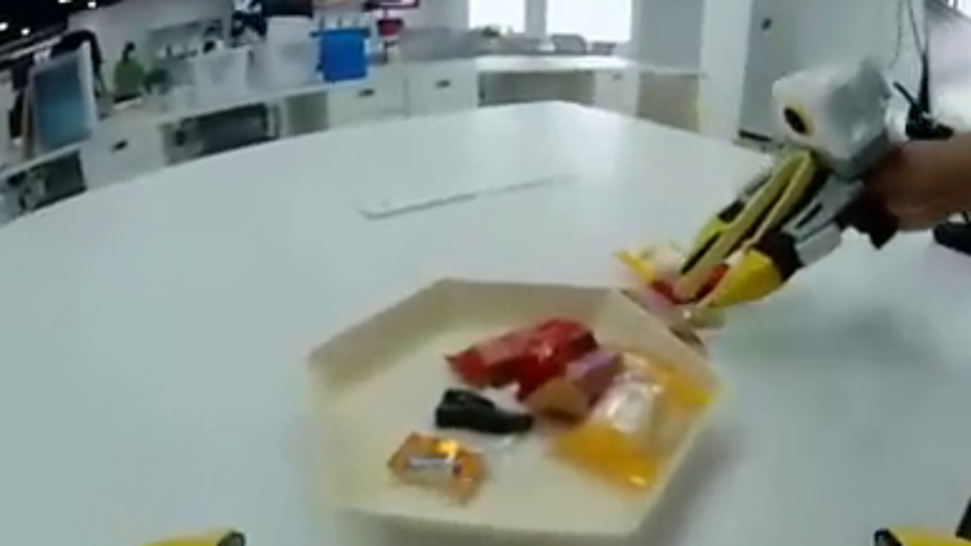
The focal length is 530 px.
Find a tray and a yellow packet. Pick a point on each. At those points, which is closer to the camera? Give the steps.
Tray: at (378, 376), depth ≈ 30.1 cm
Yellow packet: at (642, 416), depth ≈ 24.7 cm
Compare the depths: 24.7 < 30.1
Closer to the camera: yellow packet
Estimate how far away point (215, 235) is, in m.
0.52
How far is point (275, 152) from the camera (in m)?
0.89
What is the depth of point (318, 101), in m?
2.24
